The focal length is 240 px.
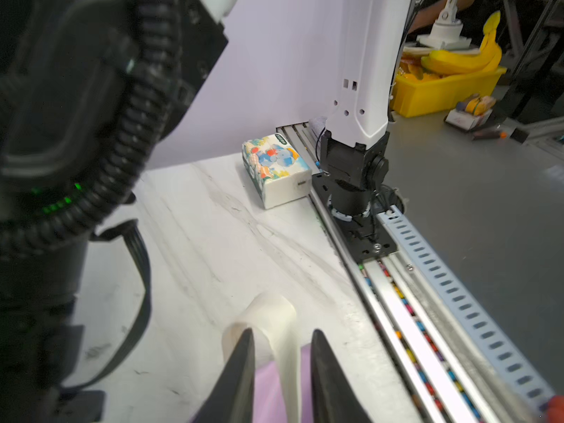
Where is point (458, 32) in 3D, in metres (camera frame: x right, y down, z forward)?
(0.739, -0.702, 0.980)

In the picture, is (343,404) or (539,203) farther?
(539,203)

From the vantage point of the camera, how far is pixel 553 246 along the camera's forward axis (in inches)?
13.95

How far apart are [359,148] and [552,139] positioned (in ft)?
2.00

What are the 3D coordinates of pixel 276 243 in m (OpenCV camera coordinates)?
(-0.010, 0.047, 0.380)

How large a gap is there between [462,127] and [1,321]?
0.76 meters

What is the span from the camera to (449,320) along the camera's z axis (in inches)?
11.51

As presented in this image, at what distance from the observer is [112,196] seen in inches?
3.11

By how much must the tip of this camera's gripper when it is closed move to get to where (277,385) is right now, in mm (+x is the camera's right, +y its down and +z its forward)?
(-4, 96, 121)

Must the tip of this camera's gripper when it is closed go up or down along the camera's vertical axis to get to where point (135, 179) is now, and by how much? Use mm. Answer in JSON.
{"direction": "up", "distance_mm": 60}

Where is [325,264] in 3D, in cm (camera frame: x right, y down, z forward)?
(6.3, 7.3, 35.1)

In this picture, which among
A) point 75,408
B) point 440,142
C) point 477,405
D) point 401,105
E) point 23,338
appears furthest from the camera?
point 401,105

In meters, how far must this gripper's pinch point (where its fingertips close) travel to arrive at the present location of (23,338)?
0.09

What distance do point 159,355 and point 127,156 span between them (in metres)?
0.28

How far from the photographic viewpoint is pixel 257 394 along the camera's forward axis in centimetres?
21.0

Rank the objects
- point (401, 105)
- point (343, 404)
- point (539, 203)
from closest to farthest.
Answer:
point (343, 404)
point (539, 203)
point (401, 105)

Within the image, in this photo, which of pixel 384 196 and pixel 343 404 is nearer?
pixel 343 404

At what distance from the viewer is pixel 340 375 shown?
7.0 cm

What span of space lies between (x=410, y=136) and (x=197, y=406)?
2.076 ft

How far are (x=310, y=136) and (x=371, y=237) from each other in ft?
1.05

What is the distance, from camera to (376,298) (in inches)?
12.72

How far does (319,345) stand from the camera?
0.272ft

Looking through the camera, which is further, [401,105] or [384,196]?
[401,105]

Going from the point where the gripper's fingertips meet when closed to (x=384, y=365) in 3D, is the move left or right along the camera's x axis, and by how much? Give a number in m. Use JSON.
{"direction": "right", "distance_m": 0.113}

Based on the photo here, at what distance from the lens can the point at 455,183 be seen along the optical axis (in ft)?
1.50

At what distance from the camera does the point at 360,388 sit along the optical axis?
0.824 ft

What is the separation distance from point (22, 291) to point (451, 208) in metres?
0.51
